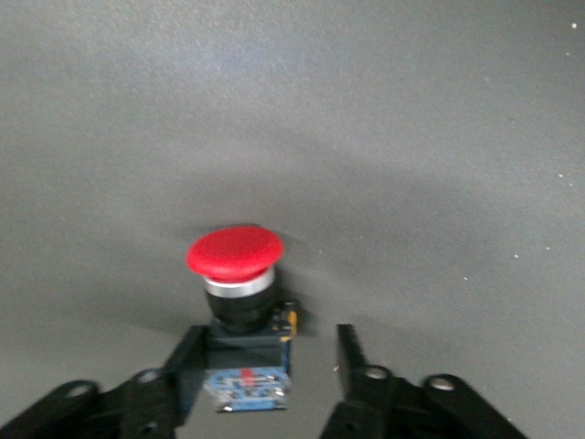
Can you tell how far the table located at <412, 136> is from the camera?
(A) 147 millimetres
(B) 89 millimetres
A

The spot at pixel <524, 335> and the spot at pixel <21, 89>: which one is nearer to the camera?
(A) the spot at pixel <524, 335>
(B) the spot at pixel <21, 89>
B

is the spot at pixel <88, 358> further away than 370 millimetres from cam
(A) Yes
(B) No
B

